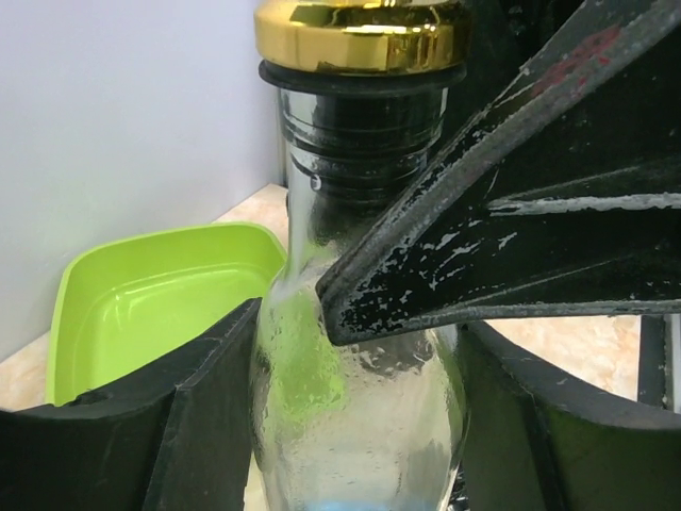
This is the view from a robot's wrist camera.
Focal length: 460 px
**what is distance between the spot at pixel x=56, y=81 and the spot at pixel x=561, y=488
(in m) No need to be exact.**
~0.62 metres

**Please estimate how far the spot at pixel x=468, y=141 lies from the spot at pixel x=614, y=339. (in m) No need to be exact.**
~0.70 metres

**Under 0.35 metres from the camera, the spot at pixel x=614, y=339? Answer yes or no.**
no

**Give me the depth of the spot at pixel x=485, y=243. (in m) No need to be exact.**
~0.08 metres

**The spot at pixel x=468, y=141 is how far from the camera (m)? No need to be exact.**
~0.07 metres

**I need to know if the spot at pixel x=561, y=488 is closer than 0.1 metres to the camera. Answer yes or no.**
yes

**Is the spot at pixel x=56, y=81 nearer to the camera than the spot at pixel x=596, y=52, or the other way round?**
the spot at pixel x=596, y=52

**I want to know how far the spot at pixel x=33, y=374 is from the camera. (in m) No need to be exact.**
~0.56 metres

